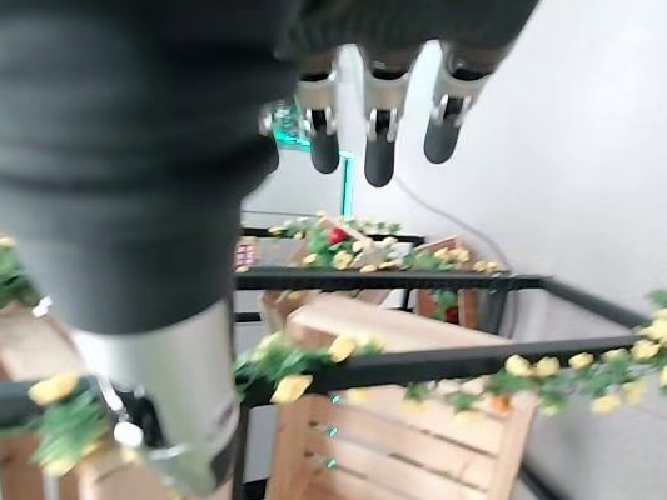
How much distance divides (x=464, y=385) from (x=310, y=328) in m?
0.26

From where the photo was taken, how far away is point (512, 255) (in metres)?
1.18

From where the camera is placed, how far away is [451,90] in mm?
146

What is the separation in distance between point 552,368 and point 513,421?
0.461ft

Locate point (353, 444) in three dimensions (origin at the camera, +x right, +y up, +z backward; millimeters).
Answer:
(42, -406, -813)

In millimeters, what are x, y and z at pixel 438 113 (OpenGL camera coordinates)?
(43, 56, -164)

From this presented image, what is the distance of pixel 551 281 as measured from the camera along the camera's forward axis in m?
1.00

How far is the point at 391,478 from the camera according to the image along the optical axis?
780 mm

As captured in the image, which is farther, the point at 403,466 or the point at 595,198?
the point at 595,198

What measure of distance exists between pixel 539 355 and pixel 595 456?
0.51 metres

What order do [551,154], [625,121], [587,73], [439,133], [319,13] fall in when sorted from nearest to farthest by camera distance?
1. [319,13]
2. [439,133]
3. [625,121]
4. [587,73]
5. [551,154]

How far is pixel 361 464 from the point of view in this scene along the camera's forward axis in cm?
80.3

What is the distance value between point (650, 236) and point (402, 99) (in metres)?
0.90

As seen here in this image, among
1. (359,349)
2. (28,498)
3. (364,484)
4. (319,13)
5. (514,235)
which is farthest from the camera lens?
(514,235)

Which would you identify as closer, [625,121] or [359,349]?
[359,349]

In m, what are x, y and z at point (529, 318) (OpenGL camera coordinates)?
(0.536, -0.187, -1.085)

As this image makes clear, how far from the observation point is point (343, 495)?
2.623 ft

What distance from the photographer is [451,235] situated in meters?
1.47

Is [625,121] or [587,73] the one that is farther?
[587,73]

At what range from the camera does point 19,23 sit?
0.04 m

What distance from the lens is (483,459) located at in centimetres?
72.7

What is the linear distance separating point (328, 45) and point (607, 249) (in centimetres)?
101.1

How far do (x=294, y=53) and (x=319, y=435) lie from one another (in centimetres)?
87.2
